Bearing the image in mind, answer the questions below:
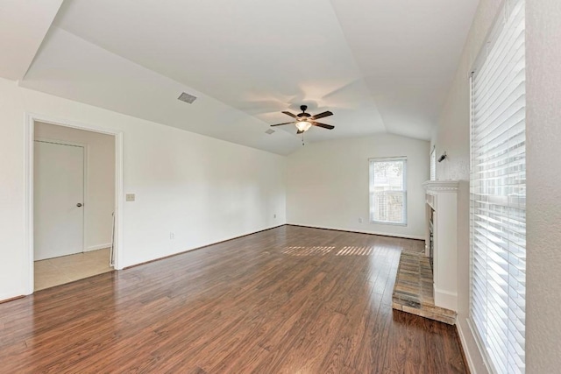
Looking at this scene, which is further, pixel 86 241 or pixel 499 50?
pixel 86 241

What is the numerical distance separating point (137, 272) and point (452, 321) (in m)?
4.06

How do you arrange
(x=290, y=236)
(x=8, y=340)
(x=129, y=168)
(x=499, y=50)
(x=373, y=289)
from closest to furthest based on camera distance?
(x=499, y=50) < (x=8, y=340) < (x=373, y=289) < (x=129, y=168) < (x=290, y=236)

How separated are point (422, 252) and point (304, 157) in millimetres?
4381

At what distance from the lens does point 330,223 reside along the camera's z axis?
7.18 metres

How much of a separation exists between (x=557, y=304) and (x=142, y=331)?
274 cm

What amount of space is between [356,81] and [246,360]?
329cm

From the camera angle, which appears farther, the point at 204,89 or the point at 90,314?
the point at 204,89

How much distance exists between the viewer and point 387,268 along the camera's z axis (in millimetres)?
3781

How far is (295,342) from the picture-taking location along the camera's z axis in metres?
2.03

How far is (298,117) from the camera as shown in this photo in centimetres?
386

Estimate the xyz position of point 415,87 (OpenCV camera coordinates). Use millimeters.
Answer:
(1634, -1206, 2830)

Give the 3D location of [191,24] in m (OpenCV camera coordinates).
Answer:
(-0.79, -1.45, 2.09)

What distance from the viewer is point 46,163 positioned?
4.30 meters

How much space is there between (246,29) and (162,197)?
10.9 feet

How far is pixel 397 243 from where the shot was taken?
5461mm

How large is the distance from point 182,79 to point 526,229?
3606mm

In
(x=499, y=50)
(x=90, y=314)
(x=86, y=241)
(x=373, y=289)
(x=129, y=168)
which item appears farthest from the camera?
(x=86, y=241)

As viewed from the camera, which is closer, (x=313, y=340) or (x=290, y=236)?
(x=313, y=340)

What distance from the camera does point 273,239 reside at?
5.89 meters

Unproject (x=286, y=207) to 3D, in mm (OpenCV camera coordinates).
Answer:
(197, 696, 8102)

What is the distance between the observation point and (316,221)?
294 inches

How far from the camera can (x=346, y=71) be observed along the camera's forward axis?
283cm
